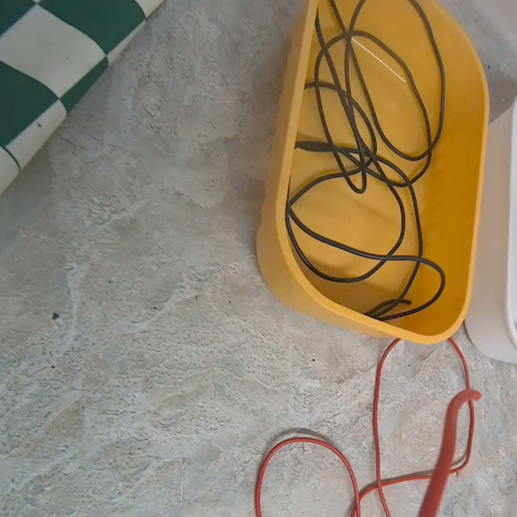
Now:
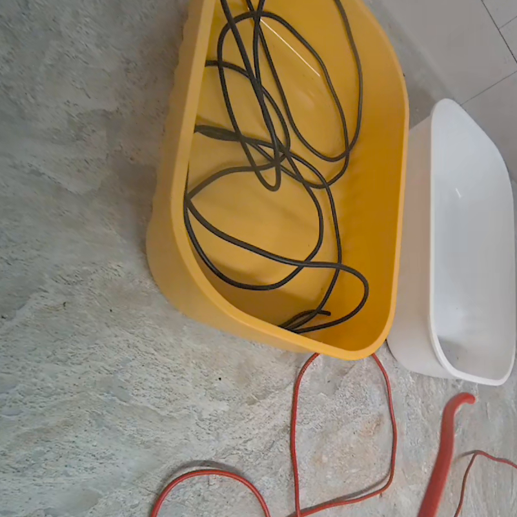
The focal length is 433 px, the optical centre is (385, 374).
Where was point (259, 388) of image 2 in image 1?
[347, 369]
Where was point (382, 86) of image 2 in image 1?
[463, 85]
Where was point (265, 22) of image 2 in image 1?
[356, 40]
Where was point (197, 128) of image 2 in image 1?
[297, 144]
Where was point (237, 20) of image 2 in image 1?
[331, 43]
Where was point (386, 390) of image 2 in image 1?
[465, 375]
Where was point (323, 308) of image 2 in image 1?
[404, 298]
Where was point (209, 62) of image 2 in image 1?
[308, 84]
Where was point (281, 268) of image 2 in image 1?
[366, 262]
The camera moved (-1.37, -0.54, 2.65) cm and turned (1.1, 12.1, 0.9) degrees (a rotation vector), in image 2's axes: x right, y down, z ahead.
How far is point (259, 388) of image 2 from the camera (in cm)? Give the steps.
Match in image 1: (347, 369)
Lens distortion: small
With the camera's turn undone = (347, 369) rotated by (-1.1, -12.1, -0.9) degrees = (252, 379)
Parallax in y = 379 - 388 = -9 px, too small to triangulate
Estimated depth ≈ 30.4 cm
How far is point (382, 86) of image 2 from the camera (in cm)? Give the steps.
Match in image 1: (463, 85)
Lens distortion: small, but non-square pixels can throw off triangulation
Estimated depth ≈ 35.1 cm
